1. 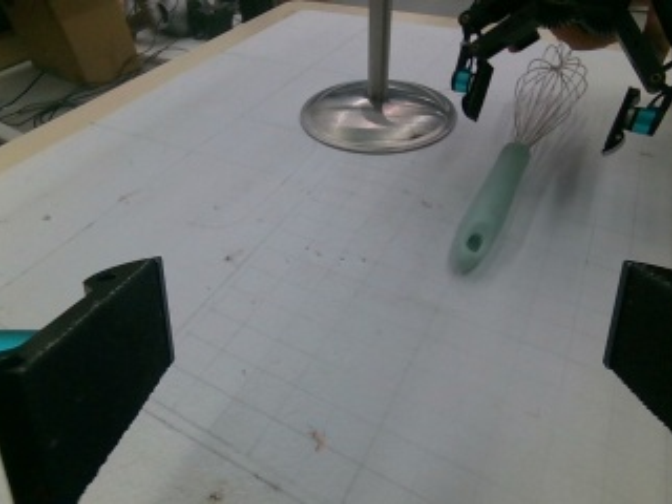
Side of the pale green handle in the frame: right.
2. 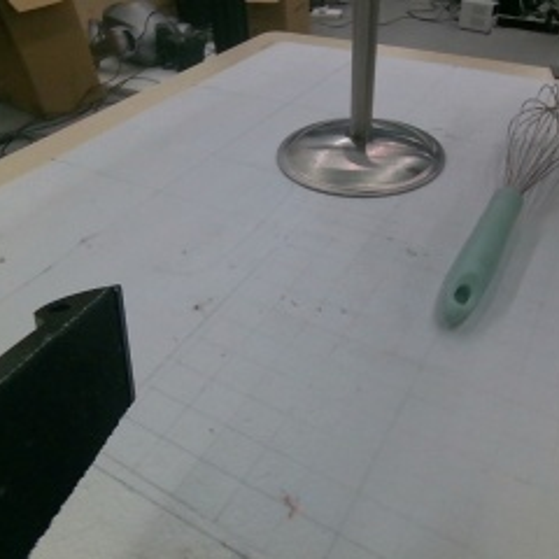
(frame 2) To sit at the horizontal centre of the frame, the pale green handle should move left.
